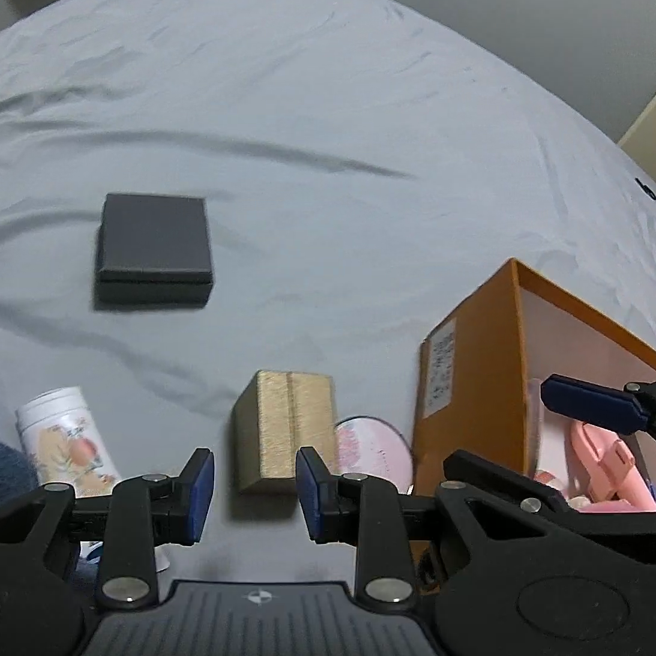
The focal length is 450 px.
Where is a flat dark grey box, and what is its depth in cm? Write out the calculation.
Position in the image: (155, 249)
Edge pixels: (95, 251), (211, 254)
Apparent size = sqrt((211 - 95)^2 + (254 - 251)^2) = 116 px
Real size ≈ 6.5 cm
Depth = focal length * real size / apparent size = 450 * 6.5 / 116 = 25.2 cm
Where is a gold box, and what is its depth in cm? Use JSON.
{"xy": [285, 429], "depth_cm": 19.8}
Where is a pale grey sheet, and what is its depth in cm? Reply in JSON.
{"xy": [315, 102], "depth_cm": 38.6}
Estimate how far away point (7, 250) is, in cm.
24.9
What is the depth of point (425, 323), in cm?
30.7
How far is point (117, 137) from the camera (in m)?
0.308
